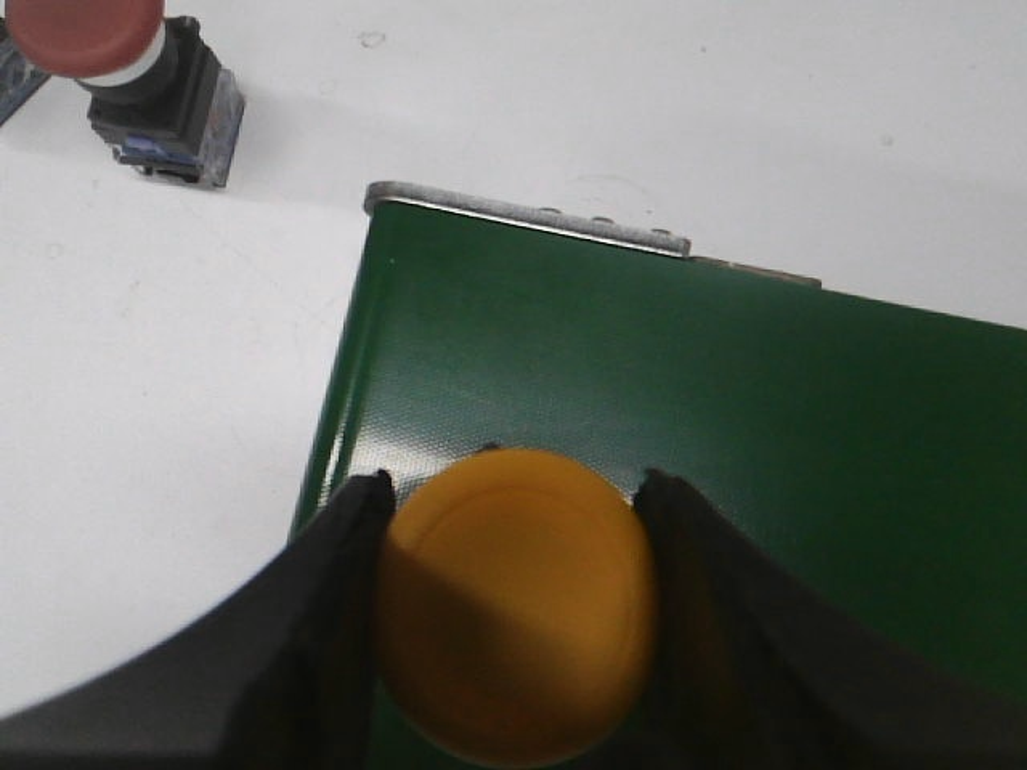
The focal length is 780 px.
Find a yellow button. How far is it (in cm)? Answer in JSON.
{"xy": [515, 613], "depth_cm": 10.4}
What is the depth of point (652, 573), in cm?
11.0
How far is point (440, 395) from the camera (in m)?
0.185
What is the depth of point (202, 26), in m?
0.278
